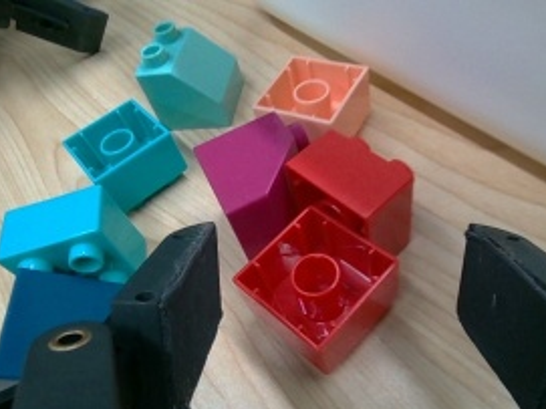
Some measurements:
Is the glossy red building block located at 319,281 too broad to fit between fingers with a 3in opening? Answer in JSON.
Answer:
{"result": false}
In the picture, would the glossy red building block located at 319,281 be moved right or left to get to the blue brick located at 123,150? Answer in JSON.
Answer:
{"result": "left"}
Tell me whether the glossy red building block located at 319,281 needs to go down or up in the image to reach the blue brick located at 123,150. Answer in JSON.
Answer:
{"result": "up"}
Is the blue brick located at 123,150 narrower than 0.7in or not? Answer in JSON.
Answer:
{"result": false}
